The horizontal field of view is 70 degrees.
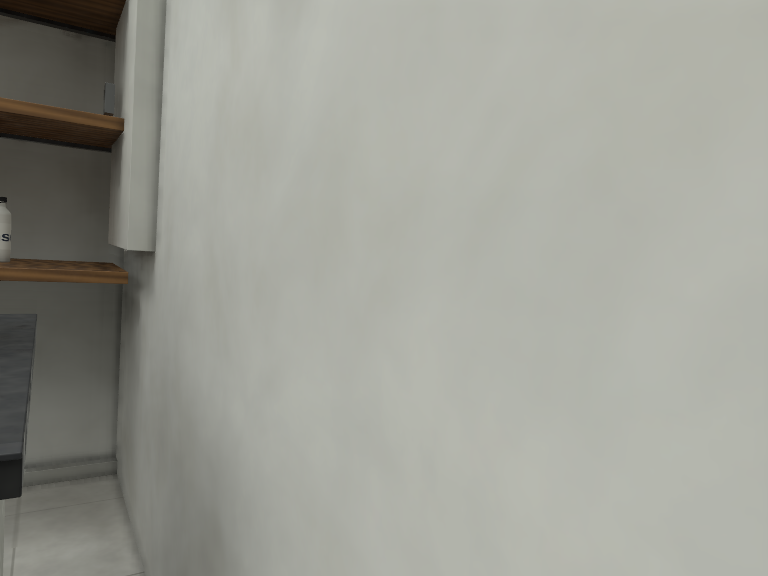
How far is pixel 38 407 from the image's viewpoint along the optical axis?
2253 millimetres

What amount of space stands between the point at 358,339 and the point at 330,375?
0.080m

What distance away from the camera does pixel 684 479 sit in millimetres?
286

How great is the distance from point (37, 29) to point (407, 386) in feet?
7.826

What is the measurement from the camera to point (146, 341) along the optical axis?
1.787 meters

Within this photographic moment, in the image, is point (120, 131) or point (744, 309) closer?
point (744, 309)

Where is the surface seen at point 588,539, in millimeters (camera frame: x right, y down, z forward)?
(125, 154, 334)

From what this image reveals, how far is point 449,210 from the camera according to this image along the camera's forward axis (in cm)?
45.8

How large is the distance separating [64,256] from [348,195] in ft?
6.798

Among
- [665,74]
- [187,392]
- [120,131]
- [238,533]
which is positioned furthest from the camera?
[120,131]

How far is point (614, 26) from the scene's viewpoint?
1.075 ft

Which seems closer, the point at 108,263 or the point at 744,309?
the point at 744,309

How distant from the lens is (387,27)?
1.804ft

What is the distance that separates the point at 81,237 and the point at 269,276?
182.1 centimetres

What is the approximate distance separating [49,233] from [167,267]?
1043 millimetres

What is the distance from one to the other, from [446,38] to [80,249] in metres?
2.236

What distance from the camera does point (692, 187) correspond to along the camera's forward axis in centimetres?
28.6

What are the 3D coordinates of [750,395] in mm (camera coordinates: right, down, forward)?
(174, 51, 260)

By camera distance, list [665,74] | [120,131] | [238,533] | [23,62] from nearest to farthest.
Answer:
[665,74] → [238,533] → [120,131] → [23,62]

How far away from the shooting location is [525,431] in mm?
380

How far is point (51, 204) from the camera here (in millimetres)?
2206

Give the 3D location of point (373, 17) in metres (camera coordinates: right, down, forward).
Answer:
(-0.011, -0.284, 0.575)

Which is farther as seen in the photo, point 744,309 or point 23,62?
point 23,62
